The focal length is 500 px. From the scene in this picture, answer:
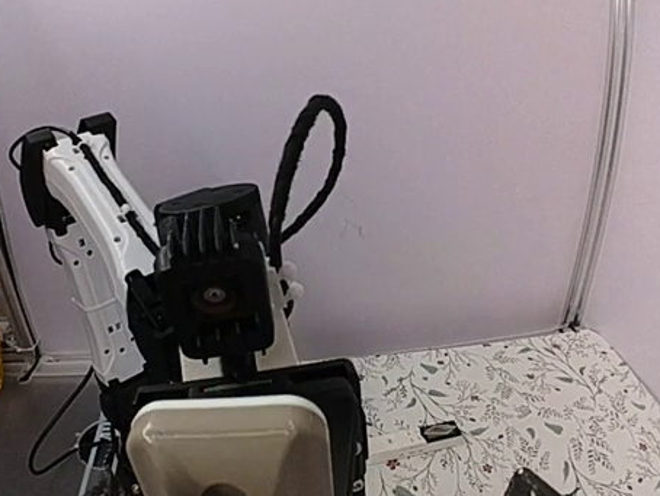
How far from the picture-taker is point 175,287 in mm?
154

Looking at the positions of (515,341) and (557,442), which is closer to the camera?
(557,442)

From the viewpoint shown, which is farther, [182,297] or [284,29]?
[284,29]

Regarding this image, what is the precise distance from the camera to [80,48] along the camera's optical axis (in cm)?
58.5

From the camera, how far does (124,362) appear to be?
519 millimetres

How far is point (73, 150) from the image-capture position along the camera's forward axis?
1.287 feet

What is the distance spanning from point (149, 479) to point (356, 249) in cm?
68.9

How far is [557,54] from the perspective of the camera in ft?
2.262

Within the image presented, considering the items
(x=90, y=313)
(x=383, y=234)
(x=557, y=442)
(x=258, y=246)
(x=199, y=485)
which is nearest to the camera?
(x=199, y=485)

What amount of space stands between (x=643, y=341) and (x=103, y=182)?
815mm

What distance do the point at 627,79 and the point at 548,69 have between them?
5.95 inches

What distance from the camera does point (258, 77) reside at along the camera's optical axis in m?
0.647

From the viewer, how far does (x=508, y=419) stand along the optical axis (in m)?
0.663

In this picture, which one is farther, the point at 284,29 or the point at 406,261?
the point at 406,261

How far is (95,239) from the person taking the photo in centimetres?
36.3

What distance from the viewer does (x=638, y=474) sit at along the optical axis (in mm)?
539

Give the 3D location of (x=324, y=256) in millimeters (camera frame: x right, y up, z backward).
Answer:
(-8, -14, -783)

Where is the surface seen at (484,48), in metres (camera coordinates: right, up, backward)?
(0.232, 0.295, -0.673)

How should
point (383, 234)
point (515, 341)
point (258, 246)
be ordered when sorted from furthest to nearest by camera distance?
1. point (515, 341)
2. point (383, 234)
3. point (258, 246)

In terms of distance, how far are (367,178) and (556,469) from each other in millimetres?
496

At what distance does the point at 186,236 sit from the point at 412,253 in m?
0.675

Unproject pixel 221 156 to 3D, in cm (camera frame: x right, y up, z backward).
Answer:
(-15.4, 13.1, -68.7)

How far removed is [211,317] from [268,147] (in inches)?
21.82
